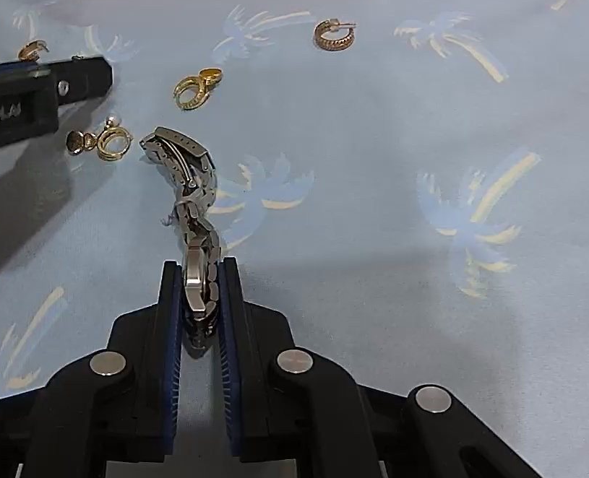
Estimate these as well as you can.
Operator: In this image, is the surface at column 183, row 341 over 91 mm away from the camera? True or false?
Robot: True
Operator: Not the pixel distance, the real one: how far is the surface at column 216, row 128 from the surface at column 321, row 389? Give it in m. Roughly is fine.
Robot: Roughly 0.12 m
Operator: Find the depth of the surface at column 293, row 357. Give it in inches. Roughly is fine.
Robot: Roughly 3 in
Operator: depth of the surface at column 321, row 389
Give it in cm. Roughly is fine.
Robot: Roughly 7 cm
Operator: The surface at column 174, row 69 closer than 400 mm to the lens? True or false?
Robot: True
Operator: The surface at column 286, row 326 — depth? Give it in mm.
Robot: Roughly 97 mm
